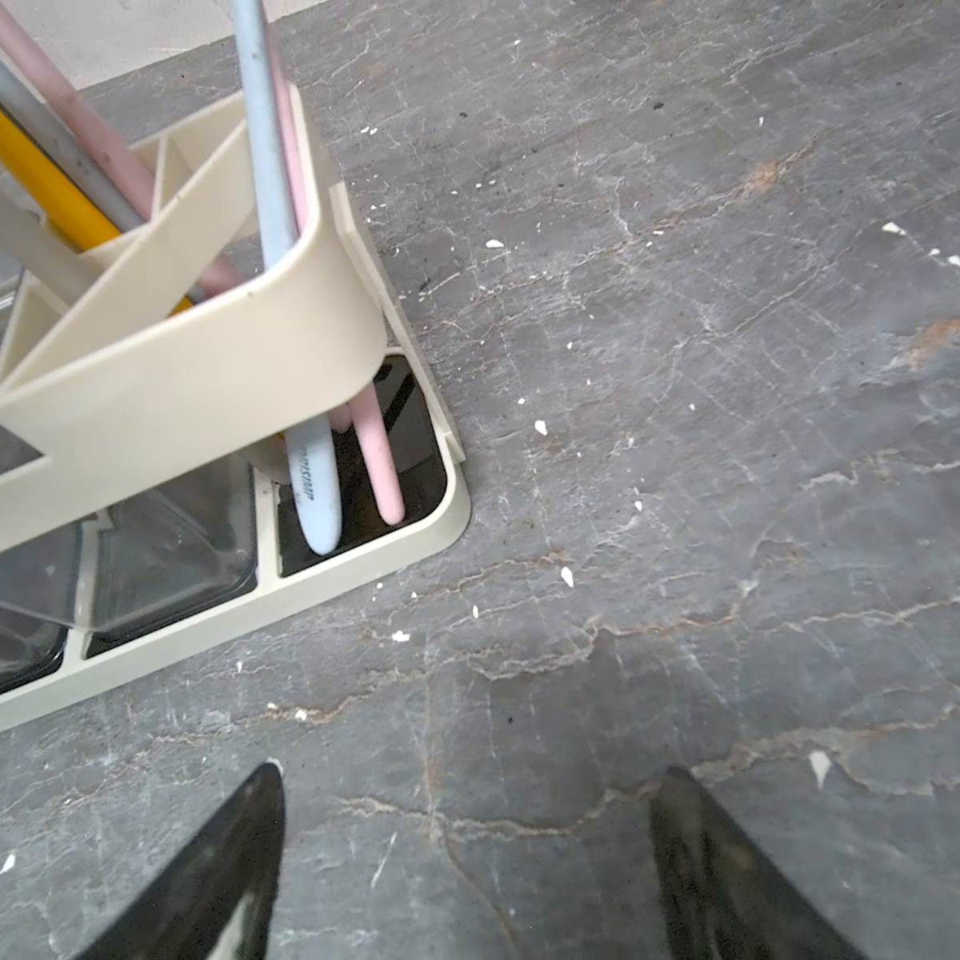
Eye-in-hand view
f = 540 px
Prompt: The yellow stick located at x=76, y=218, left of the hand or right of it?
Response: Left

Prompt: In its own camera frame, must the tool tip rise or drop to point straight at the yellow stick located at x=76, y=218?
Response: Up

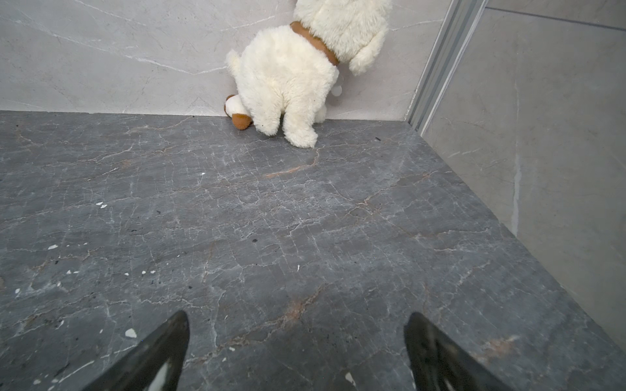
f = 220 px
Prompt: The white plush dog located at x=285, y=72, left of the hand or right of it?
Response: Left

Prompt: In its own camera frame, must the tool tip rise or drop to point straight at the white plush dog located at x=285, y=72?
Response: Up

